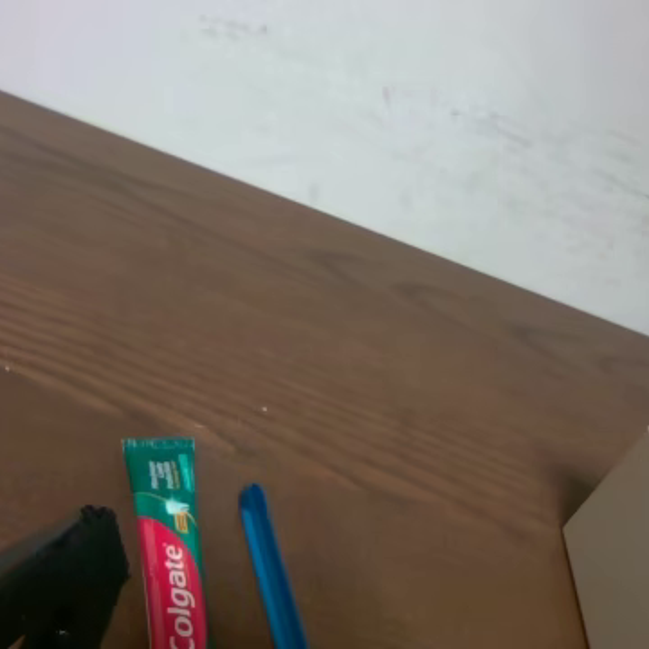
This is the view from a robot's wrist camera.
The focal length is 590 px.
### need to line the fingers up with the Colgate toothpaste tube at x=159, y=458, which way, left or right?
Left.

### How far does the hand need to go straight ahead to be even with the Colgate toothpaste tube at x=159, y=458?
155 mm.

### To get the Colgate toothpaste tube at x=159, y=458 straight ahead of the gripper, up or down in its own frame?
Down.

